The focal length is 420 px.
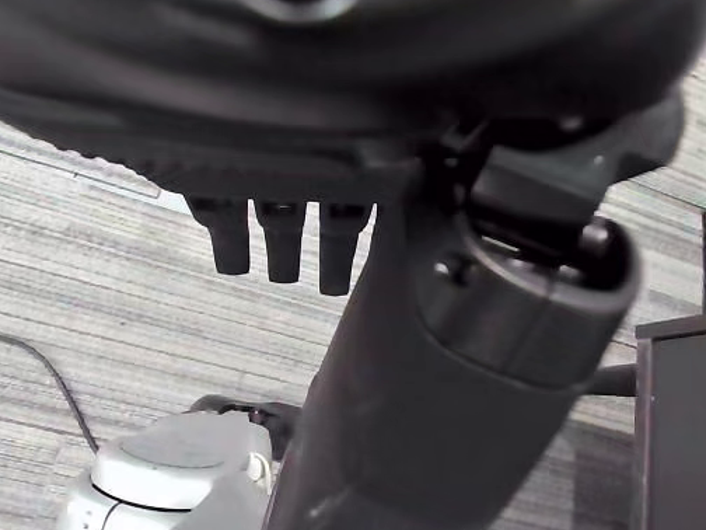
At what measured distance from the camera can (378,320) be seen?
0.070 metres

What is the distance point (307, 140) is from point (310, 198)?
0.066 ft

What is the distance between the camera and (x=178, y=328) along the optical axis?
0.574 m

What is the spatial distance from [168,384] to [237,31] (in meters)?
0.592

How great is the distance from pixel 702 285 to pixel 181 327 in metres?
0.929

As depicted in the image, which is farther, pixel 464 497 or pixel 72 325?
pixel 72 325

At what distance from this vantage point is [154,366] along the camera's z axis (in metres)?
0.554

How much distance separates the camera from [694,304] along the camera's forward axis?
0.816 metres

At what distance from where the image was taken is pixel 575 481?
2.228ft

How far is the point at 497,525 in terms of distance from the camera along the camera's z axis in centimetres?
63.3

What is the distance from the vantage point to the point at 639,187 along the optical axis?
2.746ft

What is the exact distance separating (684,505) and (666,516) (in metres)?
0.023

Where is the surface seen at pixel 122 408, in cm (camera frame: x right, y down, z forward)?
(-30.5, 19.0, 53.1)

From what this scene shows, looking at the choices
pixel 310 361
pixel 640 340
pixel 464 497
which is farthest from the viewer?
pixel 310 361

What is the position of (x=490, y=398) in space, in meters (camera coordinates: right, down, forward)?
(0.021, 0.020, 0.064)

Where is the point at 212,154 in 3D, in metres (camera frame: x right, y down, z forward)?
(-0.020, -0.016, 0.061)

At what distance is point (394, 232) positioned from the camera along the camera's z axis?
6.8 cm

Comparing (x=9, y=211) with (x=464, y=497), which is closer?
(x=464, y=497)

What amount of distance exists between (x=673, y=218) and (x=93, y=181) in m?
1.002

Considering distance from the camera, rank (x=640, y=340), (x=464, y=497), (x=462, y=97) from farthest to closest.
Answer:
(x=640, y=340)
(x=464, y=497)
(x=462, y=97)

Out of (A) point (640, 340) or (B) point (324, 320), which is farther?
(B) point (324, 320)

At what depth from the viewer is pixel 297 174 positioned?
67mm

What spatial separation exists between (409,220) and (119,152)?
0.144 ft
